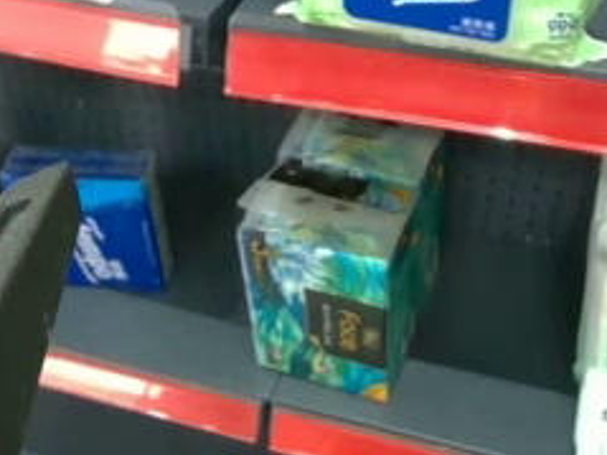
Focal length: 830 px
Seen from the camera, the surface at (x=222, y=423) lies at a depth of 78.2 cm.
For the surface at (x=331, y=230) versus the surface at (x=565, y=235), closer to the camera is the surface at (x=331, y=230).
Taking depth into account, the surface at (x=87, y=420) and the surface at (x=222, y=423) are 43.3 cm apart.
The distance between the lens and the surface at (x=458, y=102) is 48.3 cm.
